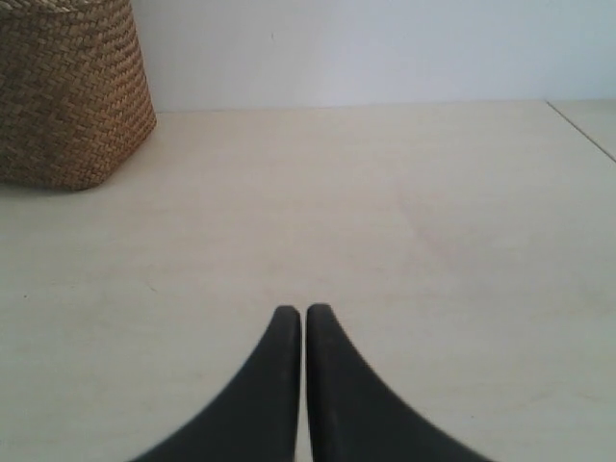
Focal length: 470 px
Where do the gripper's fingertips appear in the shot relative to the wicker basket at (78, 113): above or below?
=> The gripper's fingertips appear below the wicker basket at (78, 113) in the shot.
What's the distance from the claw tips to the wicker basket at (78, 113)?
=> 40.8 centimeters, roughly.
